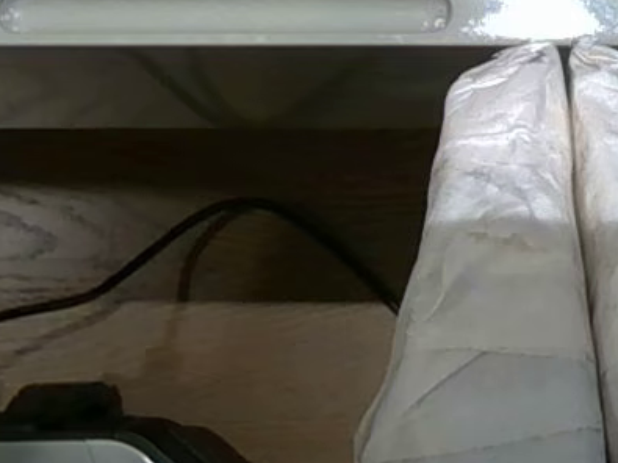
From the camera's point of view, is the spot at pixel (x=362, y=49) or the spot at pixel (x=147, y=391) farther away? the spot at pixel (x=147, y=391)
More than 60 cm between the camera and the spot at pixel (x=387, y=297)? yes
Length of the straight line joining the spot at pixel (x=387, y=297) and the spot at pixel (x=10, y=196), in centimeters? 33.2 cm
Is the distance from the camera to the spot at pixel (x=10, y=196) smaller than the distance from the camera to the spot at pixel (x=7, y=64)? no
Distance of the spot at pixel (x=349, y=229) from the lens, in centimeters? 86.1 cm
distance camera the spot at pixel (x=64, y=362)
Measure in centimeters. 90.2 cm
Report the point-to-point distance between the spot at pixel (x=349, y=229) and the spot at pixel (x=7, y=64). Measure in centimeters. 56.2 cm
